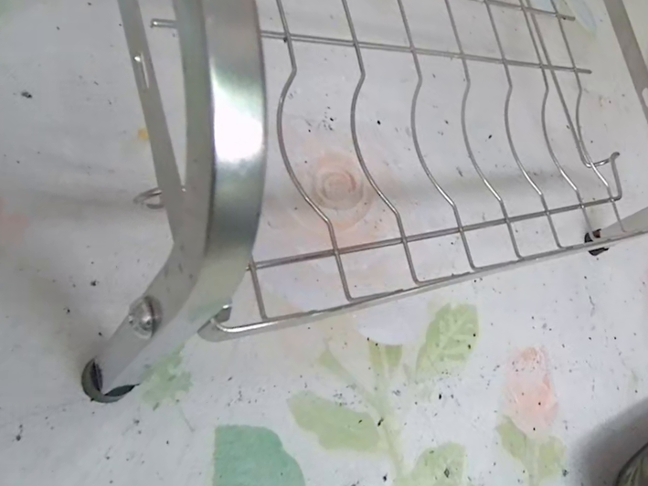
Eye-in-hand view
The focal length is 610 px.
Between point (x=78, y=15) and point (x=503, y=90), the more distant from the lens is point (x=503, y=90).
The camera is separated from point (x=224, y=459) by 25.1 cm.
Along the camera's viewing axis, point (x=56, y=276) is 24.5 cm out.
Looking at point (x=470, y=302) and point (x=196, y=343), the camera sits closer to point (x=196, y=343).
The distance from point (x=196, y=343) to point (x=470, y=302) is 14.6 cm.
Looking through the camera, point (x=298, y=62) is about 32.1 cm away.
